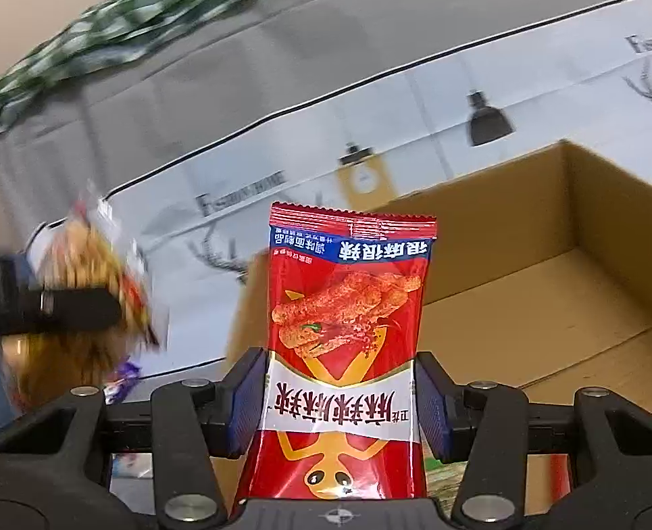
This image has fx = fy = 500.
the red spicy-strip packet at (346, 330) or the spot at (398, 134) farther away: The spot at (398, 134).
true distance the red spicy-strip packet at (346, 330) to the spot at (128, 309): 13 centimetres.
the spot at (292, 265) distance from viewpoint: 16 centimetres.
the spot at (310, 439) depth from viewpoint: 13 centimetres.
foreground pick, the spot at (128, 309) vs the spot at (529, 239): The spot at (128, 309).
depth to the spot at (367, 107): 60 centimetres.
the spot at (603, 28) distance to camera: 54 centimetres.
